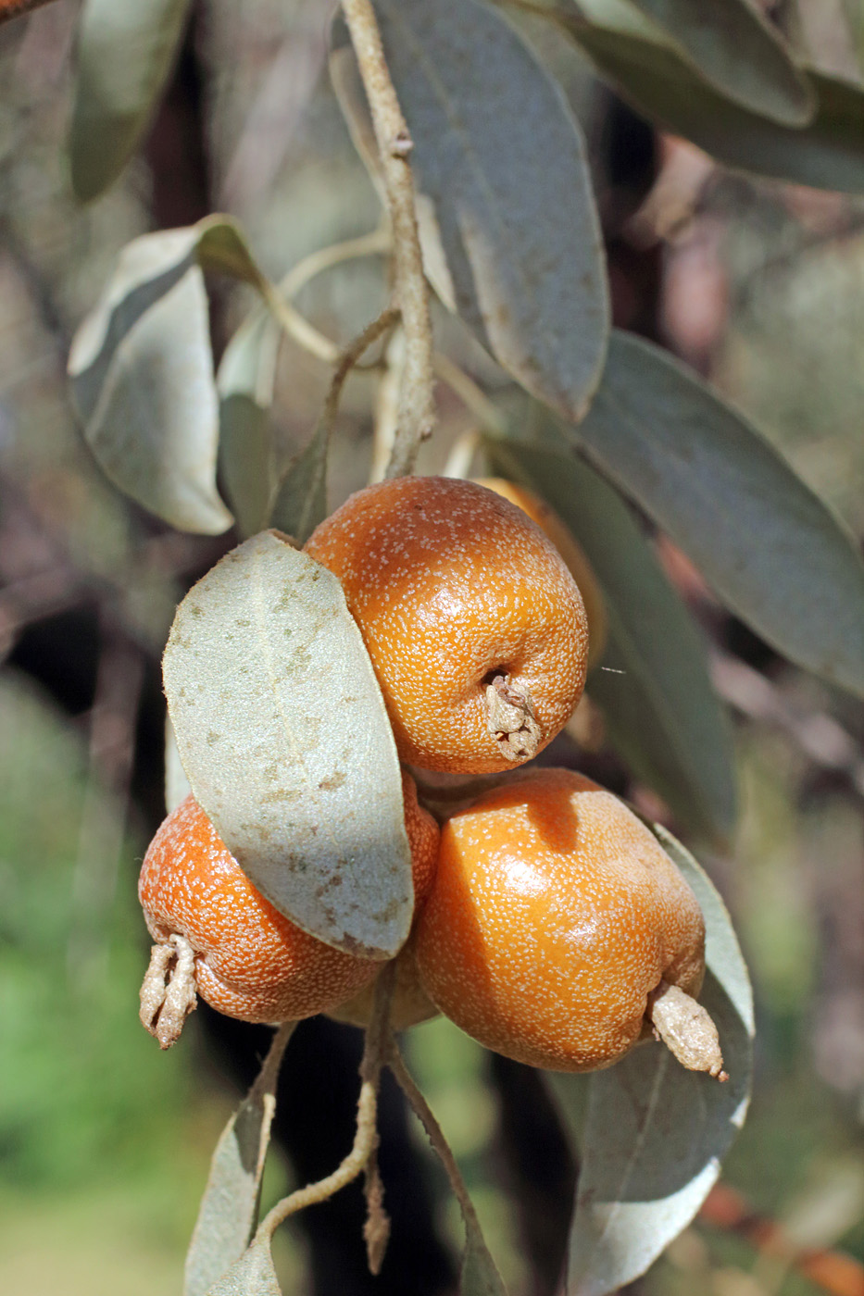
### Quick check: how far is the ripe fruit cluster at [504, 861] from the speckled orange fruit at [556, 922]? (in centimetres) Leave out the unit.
0.5

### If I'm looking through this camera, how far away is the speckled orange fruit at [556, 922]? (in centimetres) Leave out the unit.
10.2

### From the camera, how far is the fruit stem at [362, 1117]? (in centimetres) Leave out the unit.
10.7

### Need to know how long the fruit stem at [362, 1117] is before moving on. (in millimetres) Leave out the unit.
20

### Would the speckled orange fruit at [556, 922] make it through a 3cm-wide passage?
Yes.

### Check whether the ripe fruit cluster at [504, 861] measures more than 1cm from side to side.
Yes.

